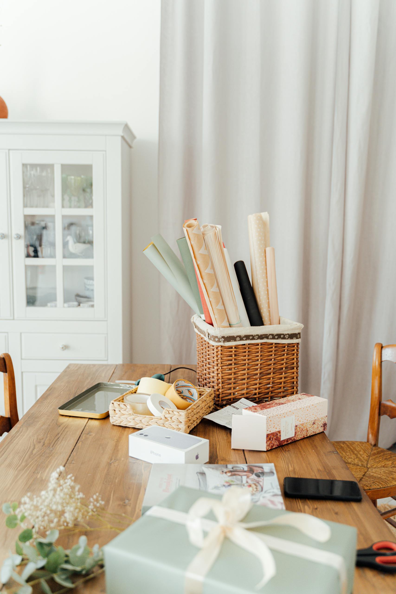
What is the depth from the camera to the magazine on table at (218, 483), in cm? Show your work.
Edges: (146, 489), (279, 483)
True size across the view ≈ 21.5 cm
Size in pixels = √((279 - 146)² + (489 - 483)²) = 133 px
Focal length ≈ 470 px
Distance from the camera = focal length · true size / size in pixels = 470 · 21.5 / 133 = 76.0 cm
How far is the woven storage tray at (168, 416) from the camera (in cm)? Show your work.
Edges: (109, 410), (212, 409)
True size across the view ≈ 22.7 cm
Size in pixels = √((212 - 109)² + (410 - 409)²) = 103 px
Distance from the camera = focal length · true size / size in pixels = 470 · 22.7 / 103 = 103.6 cm
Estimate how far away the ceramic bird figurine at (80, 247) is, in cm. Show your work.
Edges: (66, 238), (92, 250)
True size across the view ≈ 13.5 cm
Size in pixels = √((92 - 66)² + (250 - 238)²) = 29 px
Distance from the camera = focal length · true size / size in pixels = 470 · 13.5 / 29 = 218.8 cm
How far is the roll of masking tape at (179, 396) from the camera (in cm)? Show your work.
Edges: (174, 381), (194, 402)
True size across the view ≈ 6.9 cm
Size in pixels = √((194 - 174)² + (402 - 381)²) = 29 px
Distance from the camera = focal length · true size / size in pixels = 470 · 6.9 / 29 = 111.8 cm
